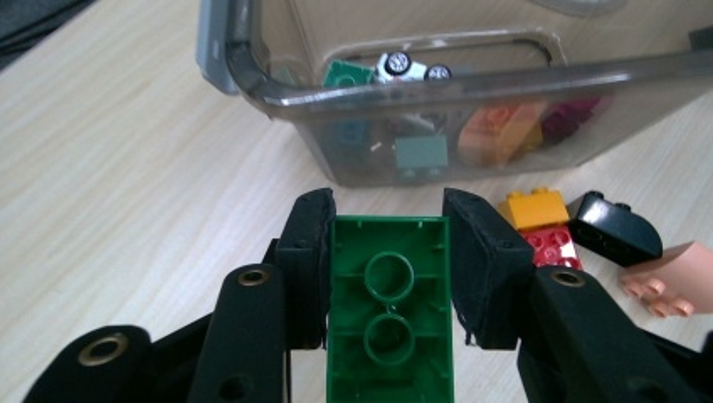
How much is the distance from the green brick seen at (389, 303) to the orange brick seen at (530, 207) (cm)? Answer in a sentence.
The vector from the green brick seen at (389, 303) to the orange brick seen at (530, 207) has a length of 16.5 centimeters.

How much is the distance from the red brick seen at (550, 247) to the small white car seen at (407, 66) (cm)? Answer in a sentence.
The vector from the red brick seen at (550, 247) to the small white car seen at (407, 66) has a length of 14.2 centimeters.

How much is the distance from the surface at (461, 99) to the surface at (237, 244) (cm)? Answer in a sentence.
The vector from the surface at (461, 99) to the surface at (237, 244) has a length of 18.1 centimeters.

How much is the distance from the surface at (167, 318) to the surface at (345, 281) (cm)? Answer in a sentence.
The vector from the surface at (167, 318) to the surface at (345, 281) has a length of 19.9 centimeters.

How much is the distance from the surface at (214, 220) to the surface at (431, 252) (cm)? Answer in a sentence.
The vector from the surface at (214, 220) to the surface at (431, 252) has a length of 20.5 centimeters.

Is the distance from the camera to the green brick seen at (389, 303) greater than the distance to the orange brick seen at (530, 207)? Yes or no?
No.

